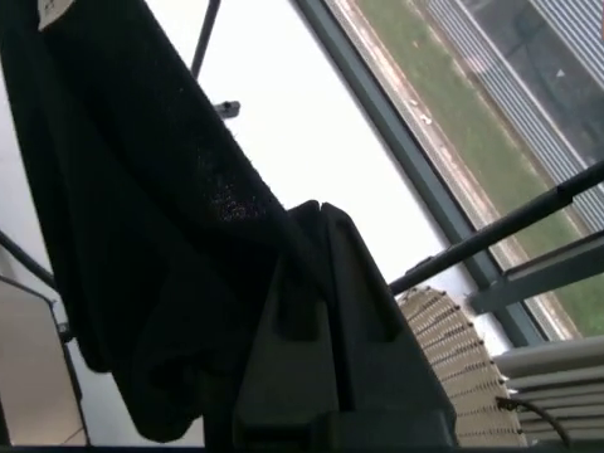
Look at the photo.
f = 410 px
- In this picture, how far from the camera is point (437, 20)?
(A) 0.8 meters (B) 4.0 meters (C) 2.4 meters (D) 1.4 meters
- D
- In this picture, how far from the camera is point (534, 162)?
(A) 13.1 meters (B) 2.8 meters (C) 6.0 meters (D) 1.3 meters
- D
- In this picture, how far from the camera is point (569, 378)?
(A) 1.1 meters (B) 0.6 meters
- A
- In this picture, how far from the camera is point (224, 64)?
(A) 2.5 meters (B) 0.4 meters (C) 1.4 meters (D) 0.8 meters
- C
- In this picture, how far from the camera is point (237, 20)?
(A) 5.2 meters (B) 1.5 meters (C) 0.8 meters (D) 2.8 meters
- B
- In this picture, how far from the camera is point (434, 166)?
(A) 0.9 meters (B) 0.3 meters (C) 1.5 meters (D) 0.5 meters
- C
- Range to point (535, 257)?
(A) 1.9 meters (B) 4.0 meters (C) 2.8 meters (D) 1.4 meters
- D
